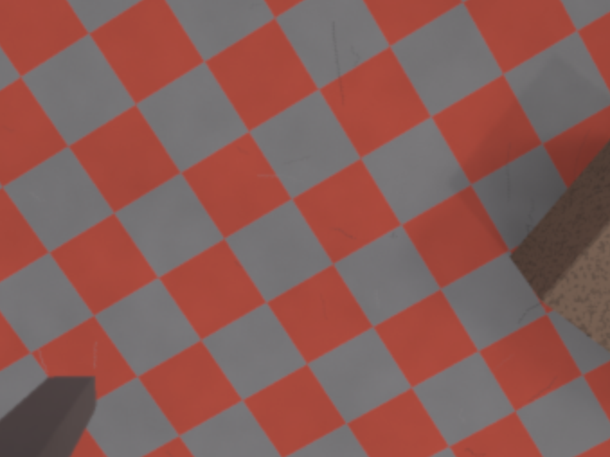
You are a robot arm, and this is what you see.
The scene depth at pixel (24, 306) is thirty-one centimetres.
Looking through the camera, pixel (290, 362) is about thirty-one centimetres away.
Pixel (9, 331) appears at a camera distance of thirty-one centimetres.
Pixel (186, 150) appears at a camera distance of twenty-nine centimetres.
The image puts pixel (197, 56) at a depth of twenty-eight centimetres.
